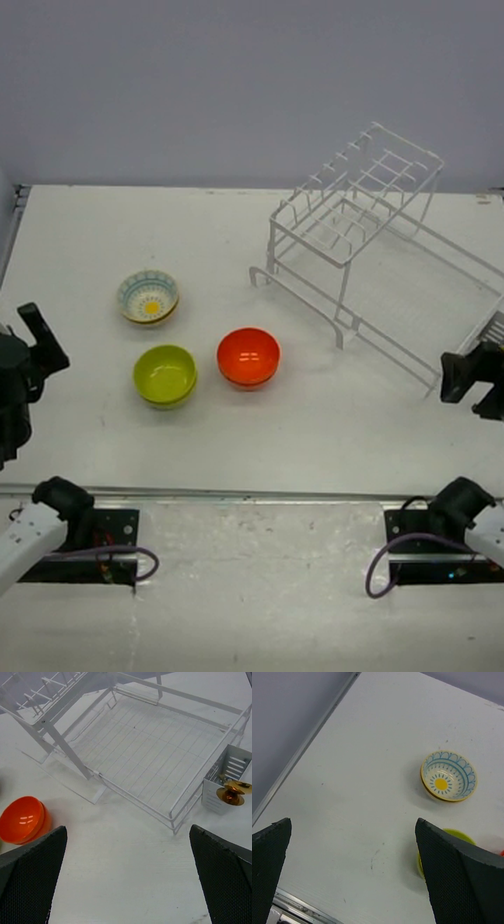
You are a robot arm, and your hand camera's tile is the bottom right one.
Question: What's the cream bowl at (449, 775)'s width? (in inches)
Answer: around 4.7 in

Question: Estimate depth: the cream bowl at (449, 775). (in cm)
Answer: around 47.8 cm

